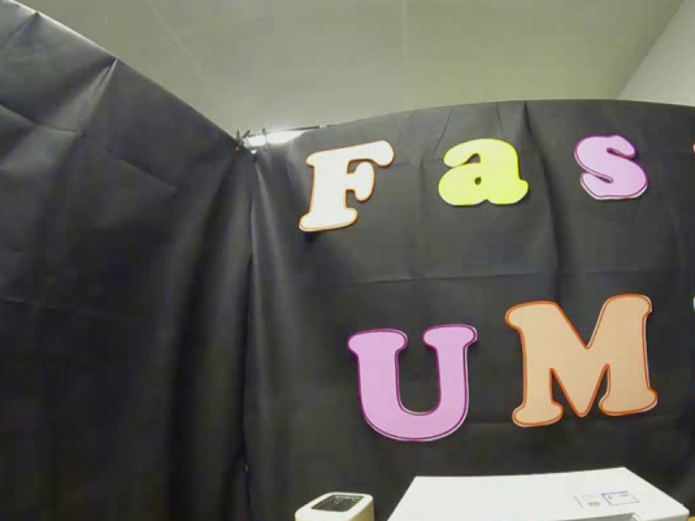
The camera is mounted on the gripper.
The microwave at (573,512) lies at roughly 375 mm from the camera.
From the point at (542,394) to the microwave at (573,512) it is 415 mm.
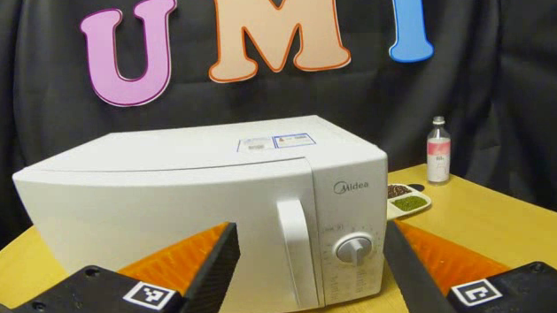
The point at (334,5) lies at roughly 589 mm from the camera.
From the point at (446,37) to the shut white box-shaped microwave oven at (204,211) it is 800 mm.
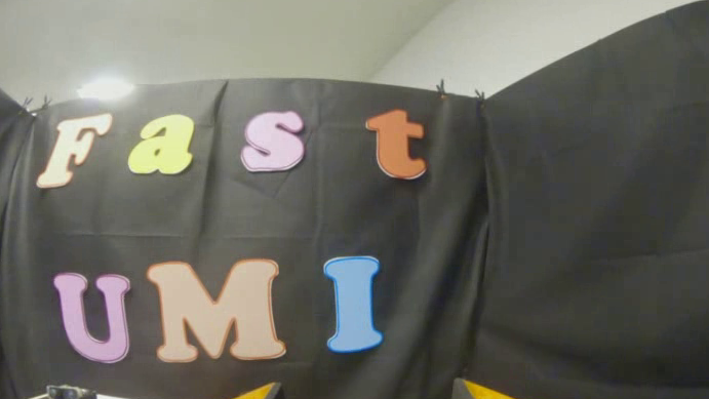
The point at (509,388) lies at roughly 741 mm from the camera.
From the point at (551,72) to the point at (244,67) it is 2284 mm.
